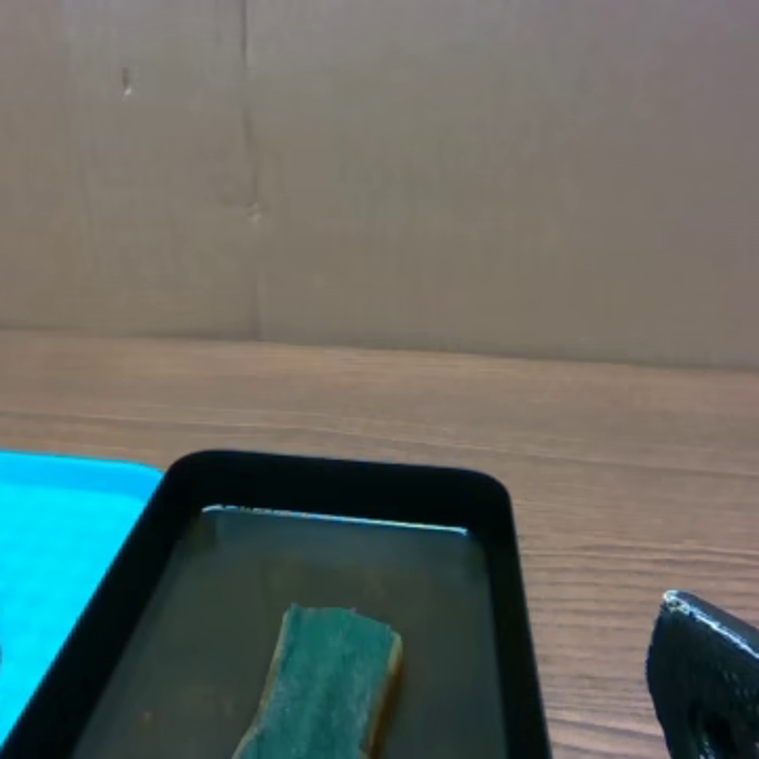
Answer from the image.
In the wrist camera view, aligning the jaws with the sponge takes a move of 0.0 cm to the right and 15.1 cm down.
From the look of it, the sponge is 27.1 cm from the camera.
